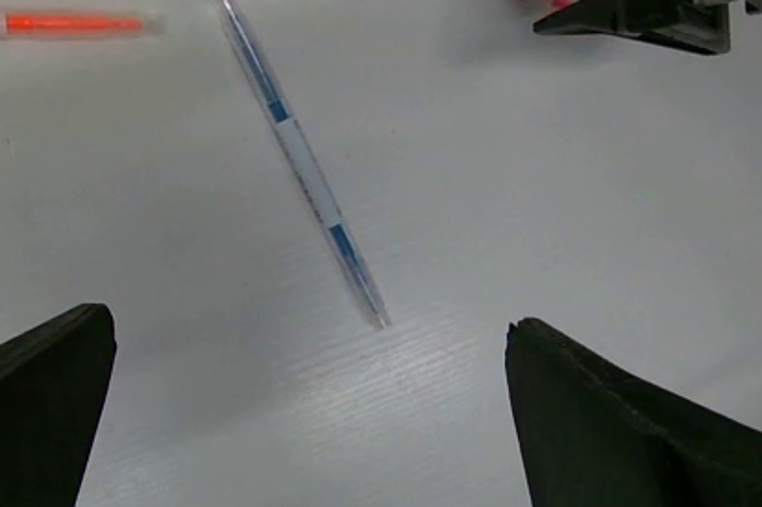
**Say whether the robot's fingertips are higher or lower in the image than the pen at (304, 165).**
lower

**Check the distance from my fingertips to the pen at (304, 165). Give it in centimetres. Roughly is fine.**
16

